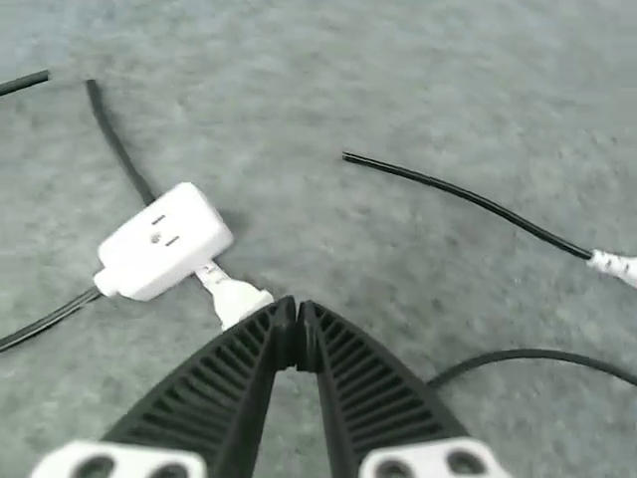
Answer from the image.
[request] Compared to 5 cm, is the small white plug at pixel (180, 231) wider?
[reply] No.
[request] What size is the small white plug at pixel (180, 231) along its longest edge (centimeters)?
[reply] Approximately 5.9 cm.
